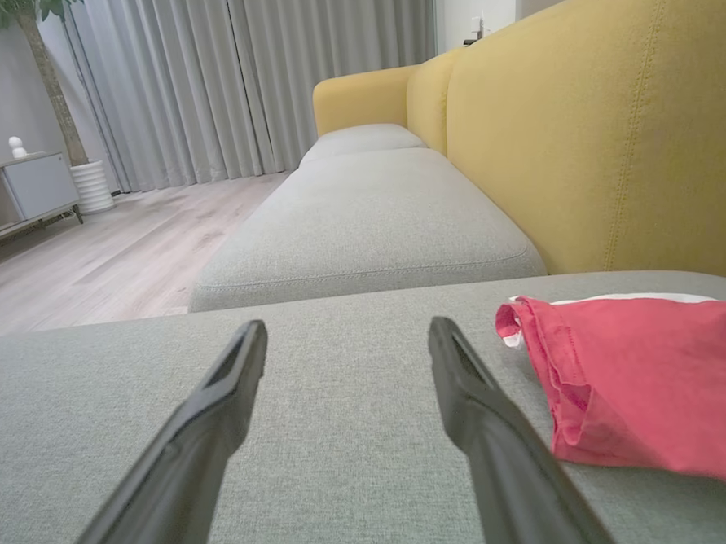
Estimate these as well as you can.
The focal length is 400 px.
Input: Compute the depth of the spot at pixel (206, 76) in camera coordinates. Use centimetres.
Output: 329.8 centimetres.
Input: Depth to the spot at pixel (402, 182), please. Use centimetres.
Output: It's 93.7 centimetres away.
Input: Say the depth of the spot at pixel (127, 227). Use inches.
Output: The depth is 94.7 inches.
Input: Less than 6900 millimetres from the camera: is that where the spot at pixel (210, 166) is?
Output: Yes.
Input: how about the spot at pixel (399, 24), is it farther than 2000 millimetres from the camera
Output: Yes.
